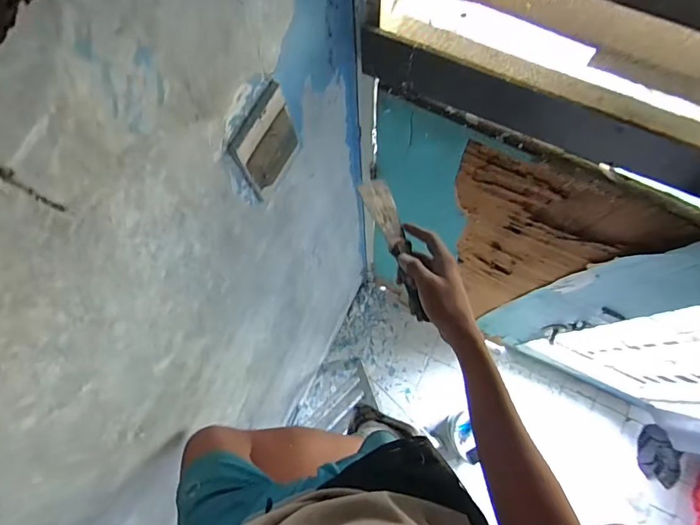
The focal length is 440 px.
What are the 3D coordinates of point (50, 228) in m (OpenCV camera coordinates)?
(-0.276, -0.031, 0.412)

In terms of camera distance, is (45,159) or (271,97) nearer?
(45,159)

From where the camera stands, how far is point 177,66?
469 mm

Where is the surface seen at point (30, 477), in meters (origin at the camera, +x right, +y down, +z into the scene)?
(-0.389, 0.261, 0.544)

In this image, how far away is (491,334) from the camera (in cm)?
241.5

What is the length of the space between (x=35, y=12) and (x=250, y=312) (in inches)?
31.81

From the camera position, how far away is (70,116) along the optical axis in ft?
1.239

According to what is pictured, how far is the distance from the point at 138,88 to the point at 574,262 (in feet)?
3.727

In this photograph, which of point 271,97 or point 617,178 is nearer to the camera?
point 271,97

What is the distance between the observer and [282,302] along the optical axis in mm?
1340

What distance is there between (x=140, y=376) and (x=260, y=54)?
1.694 feet

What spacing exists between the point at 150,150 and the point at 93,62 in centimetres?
12.3

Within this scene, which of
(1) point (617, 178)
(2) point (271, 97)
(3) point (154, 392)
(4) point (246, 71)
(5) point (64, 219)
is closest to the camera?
(5) point (64, 219)

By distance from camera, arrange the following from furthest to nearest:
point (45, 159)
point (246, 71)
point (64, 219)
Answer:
point (246, 71), point (64, 219), point (45, 159)

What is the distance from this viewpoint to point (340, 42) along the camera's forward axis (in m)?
0.812

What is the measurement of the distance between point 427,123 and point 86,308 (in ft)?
2.452

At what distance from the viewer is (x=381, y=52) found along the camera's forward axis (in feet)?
2.693

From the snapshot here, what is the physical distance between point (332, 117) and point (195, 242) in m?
0.477

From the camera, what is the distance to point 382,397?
9.229 ft

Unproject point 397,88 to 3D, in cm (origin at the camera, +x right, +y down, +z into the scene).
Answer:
(9.6, -35.1, 88.5)

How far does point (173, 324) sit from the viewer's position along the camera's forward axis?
0.730 m

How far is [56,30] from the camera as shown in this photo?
0.331 m

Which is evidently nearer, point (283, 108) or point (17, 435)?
point (17, 435)
